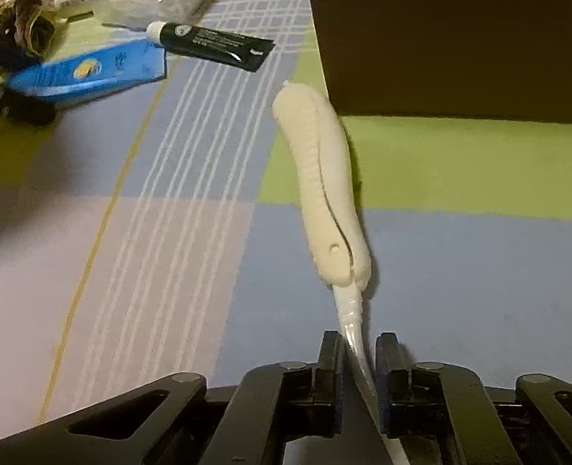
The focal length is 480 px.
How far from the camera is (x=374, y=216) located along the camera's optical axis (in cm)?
19.6

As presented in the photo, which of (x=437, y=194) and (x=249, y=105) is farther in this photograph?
(x=249, y=105)

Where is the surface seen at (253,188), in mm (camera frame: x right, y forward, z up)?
(-15, 215, 19)

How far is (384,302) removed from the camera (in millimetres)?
178

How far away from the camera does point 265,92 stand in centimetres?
24.3

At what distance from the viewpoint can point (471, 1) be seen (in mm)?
153

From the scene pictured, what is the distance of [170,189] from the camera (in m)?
0.225

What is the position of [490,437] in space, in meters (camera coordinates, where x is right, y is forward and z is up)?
(0.030, 0.065, -0.032)

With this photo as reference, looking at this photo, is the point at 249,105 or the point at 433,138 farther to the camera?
the point at 249,105

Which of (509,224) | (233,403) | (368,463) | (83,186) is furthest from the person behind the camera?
(83,186)

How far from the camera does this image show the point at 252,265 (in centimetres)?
19.7

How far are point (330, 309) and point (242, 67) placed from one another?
0.146 meters

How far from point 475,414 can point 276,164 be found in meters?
0.163

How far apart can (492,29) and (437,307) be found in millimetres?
108

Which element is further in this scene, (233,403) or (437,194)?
(437,194)

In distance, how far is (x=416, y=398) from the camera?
9.2cm

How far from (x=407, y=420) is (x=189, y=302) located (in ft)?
0.399

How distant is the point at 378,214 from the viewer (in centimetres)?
19.6

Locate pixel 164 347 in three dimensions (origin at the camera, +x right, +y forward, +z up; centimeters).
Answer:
(-4.9, 18.7, -4.5)

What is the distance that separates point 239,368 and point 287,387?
8.8 cm

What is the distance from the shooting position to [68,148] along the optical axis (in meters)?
0.256

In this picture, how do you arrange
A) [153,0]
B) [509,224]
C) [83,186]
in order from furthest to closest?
[153,0]
[83,186]
[509,224]

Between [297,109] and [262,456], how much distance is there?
17.2 centimetres
